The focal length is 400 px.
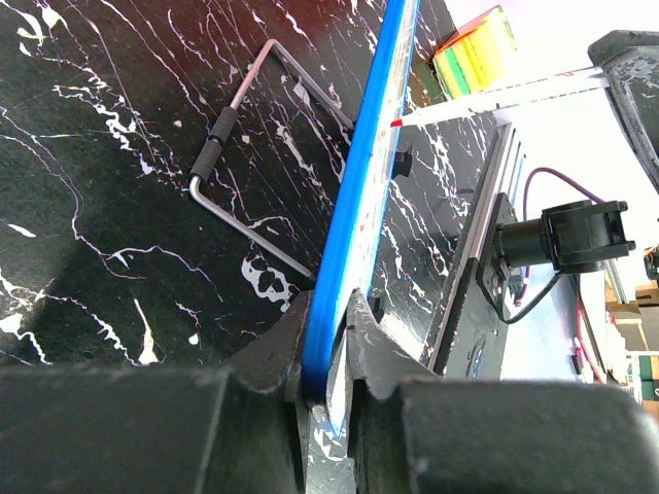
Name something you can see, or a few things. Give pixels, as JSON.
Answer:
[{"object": "bent metal wire stand", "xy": [210, 151]}]

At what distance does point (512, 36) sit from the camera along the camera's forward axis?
1.919 ft

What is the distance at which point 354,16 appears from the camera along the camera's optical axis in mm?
404

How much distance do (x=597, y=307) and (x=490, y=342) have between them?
67.7 cm

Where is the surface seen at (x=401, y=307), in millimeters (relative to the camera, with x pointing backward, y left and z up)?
(-376, -66, -53)

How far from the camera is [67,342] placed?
176 millimetres

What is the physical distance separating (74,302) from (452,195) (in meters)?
0.431

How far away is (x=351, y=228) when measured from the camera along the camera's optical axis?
10.2 centimetres

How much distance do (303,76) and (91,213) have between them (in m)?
0.204

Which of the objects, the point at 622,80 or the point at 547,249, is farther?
the point at 547,249

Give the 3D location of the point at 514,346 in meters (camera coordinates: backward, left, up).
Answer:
(-0.566, -0.260, -0.136)

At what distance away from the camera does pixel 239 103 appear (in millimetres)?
271

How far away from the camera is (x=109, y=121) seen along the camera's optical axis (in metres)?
0.206

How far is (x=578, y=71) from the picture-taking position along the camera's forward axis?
0.184 meters

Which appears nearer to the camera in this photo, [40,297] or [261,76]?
[40,297]

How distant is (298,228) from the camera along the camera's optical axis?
0.294 metres

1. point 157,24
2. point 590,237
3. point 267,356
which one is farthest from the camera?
point 590,237

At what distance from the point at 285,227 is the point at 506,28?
19.88 inches
